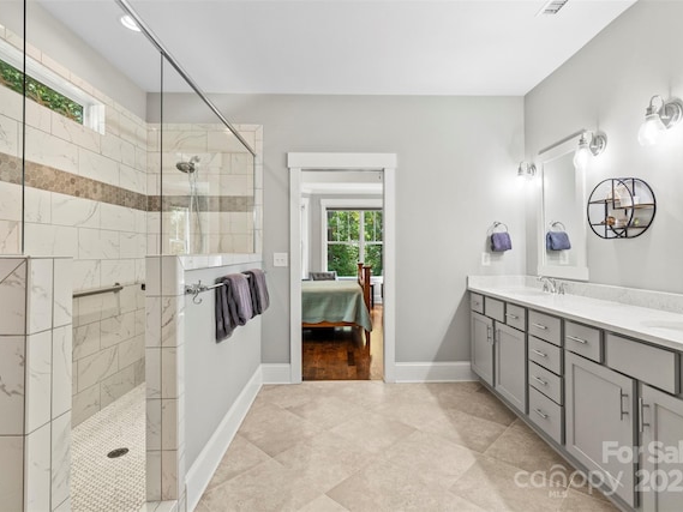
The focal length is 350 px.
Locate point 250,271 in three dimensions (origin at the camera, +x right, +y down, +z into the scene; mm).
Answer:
(-656, 113, 2484)

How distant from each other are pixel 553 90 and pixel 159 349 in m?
3.22

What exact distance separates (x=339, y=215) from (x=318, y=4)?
563 centimetres

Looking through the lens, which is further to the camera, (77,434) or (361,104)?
(361,104)

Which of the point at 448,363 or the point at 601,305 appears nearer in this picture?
the point at 601,305

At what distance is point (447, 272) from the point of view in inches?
122

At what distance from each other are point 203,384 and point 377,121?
2489 millimetres

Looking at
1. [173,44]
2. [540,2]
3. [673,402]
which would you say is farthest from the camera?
[173,44]

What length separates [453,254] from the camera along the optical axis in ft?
10.2

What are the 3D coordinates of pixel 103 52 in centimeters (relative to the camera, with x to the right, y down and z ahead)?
(-147, -126, 214)

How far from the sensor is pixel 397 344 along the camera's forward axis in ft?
10.1

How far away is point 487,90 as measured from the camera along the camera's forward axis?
3.00 metres

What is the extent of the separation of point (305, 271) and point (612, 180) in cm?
568

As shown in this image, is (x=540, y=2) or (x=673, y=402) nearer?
(x=673, y=402)

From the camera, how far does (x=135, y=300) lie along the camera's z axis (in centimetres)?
171

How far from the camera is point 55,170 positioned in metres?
1.77

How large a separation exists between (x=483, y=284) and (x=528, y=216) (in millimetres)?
734

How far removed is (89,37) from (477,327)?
339 cm

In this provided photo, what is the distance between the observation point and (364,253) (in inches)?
300

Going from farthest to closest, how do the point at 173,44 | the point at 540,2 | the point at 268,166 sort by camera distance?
the point at 268,166 → the point at 173,44 → the point at 540,2

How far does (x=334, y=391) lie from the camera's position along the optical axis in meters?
2.83

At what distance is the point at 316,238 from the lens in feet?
24.3

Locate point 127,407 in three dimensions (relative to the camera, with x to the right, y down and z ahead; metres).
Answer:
(-1.16, 0.82, 1.88)
